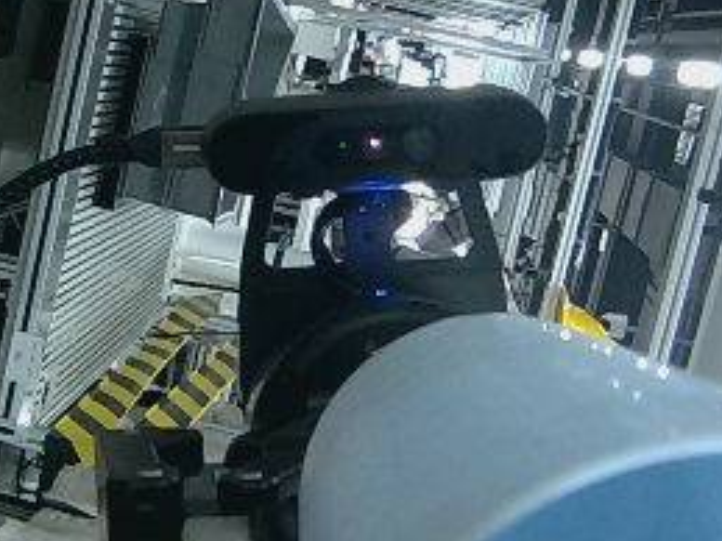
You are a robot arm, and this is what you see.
Input: how far away is the surface at (132, 489) from the camera in this shot
A. 24 cm
B. 15 cm
Output: A
Input: how far away is the surface at (132, 4) from the camera in this shot
A. 94 cm
B. 139 cm
C. 207 cm
Output: C
Input: how far away is the surface at (670, 514) from the camera in this shot
A. 34 cm
B. 19 cm
Output: B
